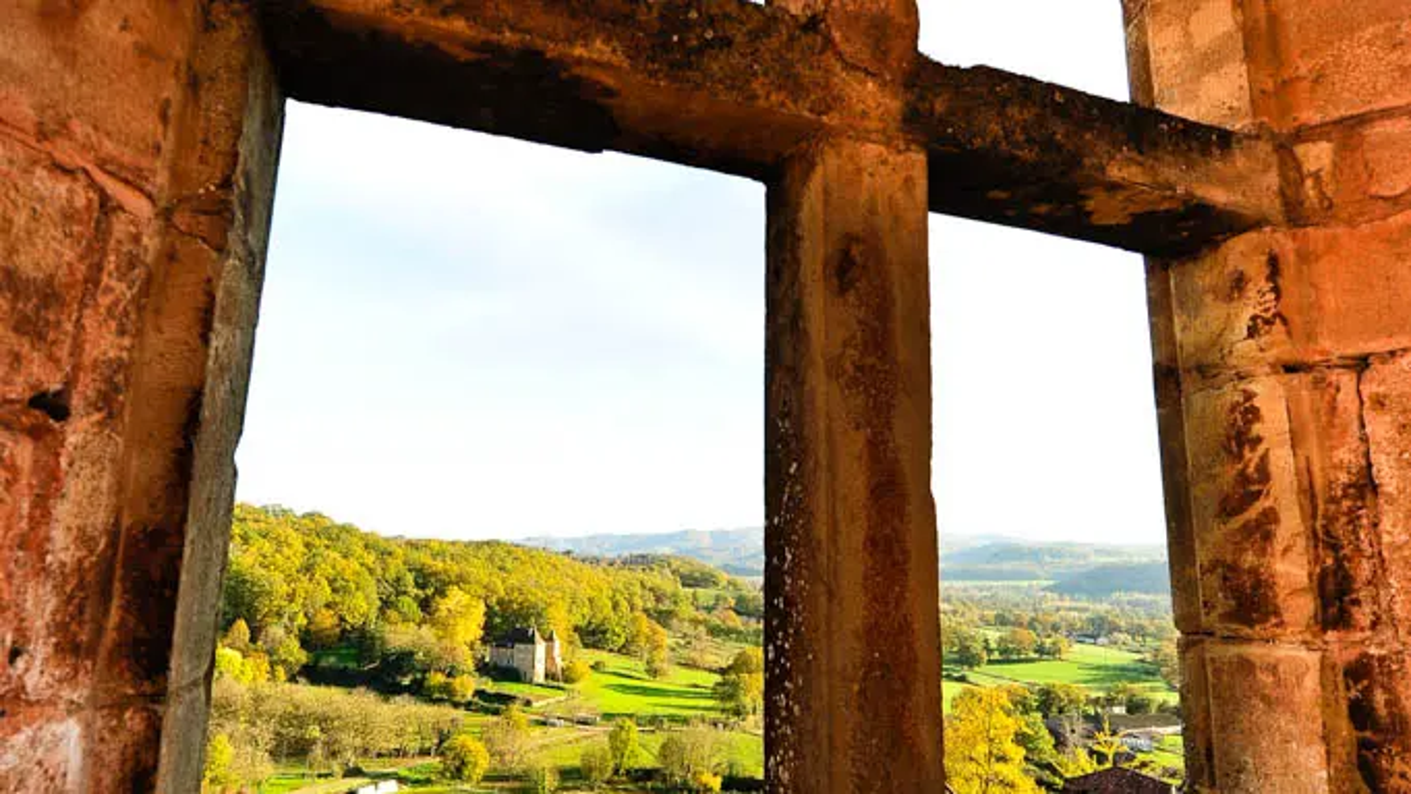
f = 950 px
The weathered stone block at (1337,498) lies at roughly 1.4 meters from the camera.
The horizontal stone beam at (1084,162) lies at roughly 1.3 meters from the camera.
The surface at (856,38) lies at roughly 1.3 meters from the camera.
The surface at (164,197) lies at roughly 1.2 meters from the camera.
